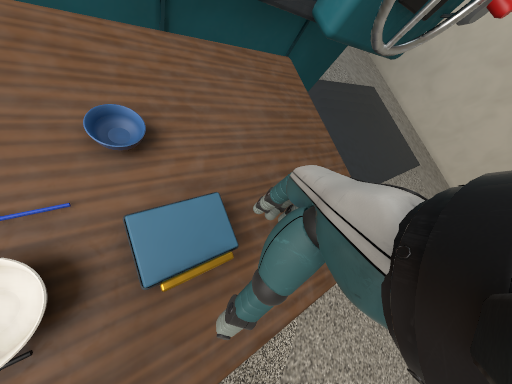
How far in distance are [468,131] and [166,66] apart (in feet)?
15.085

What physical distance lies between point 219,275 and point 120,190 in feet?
0.874

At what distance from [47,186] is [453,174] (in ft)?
16.226

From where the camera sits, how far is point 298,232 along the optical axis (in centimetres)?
8.6

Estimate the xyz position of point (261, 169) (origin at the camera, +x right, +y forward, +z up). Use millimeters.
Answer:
(16, 552, 67)

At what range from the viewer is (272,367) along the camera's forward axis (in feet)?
3.635

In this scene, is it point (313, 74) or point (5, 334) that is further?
point (313, 74)

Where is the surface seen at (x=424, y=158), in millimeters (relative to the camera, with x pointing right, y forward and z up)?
(3015, 3338, 599)

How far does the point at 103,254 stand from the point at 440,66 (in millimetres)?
4963

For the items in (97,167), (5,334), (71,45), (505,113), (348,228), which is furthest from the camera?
(505,113)

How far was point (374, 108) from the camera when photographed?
3.053 meters

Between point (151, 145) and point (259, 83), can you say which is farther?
point (259, 83)

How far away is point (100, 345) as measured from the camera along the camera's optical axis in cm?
29.0

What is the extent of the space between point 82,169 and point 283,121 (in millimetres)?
575

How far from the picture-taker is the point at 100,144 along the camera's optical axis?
360 millimetres

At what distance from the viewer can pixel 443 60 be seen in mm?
3123

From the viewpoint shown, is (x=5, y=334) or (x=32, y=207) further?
(x=32, y=207)

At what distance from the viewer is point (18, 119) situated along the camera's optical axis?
1.112ft

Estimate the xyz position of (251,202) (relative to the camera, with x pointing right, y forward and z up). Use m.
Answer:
(-0.012, 0.498, -0.028)

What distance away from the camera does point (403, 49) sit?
0.950 meters

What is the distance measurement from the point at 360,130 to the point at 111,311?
9.885ft

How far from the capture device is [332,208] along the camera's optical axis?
0.243 feet

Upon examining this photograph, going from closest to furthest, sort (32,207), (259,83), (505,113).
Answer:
(32,207) < (259,83) < (505,113)
